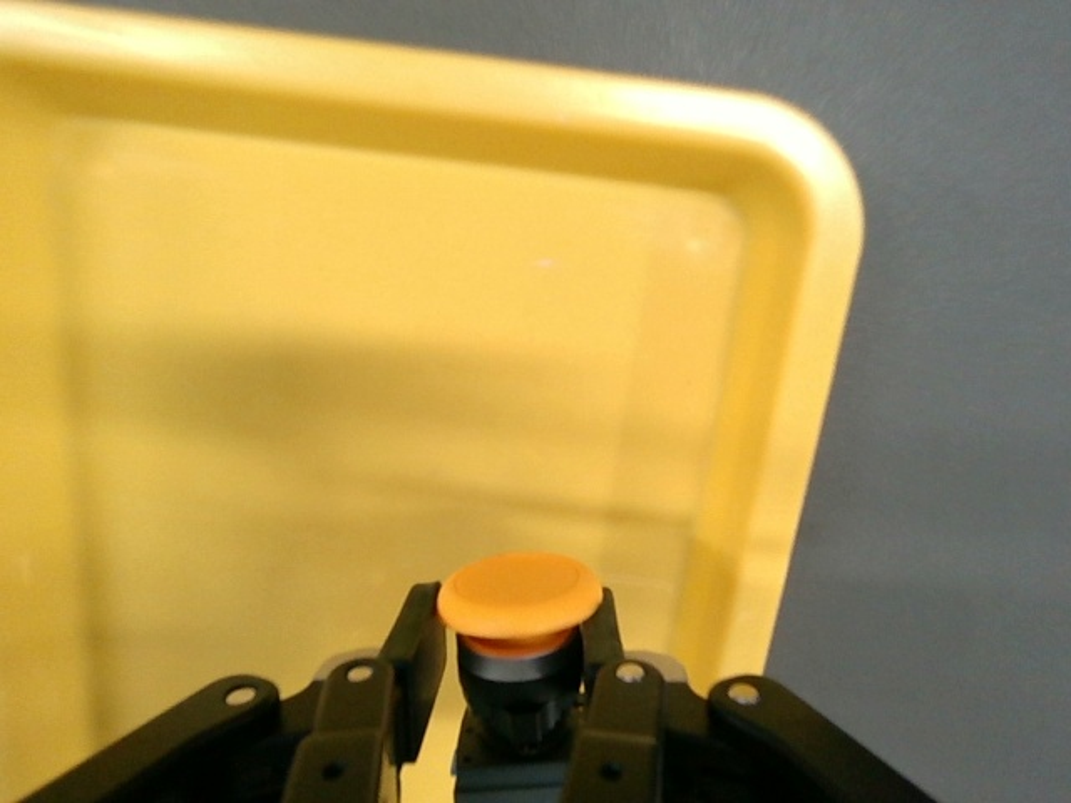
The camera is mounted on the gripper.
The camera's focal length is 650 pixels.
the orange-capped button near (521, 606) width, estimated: 3.6 centimeters
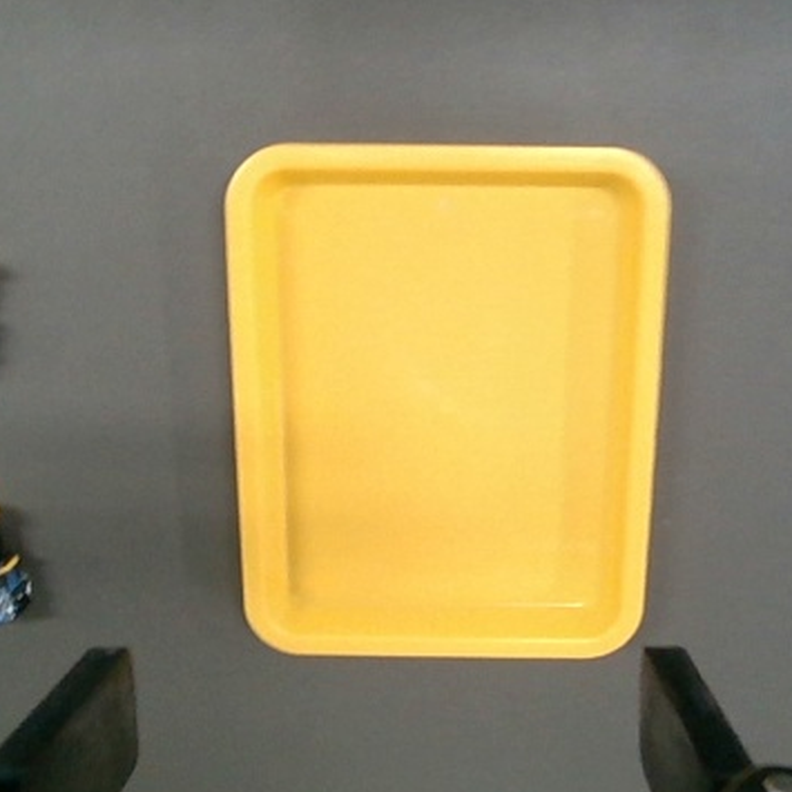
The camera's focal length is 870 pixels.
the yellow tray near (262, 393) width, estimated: 27.1 centimeters
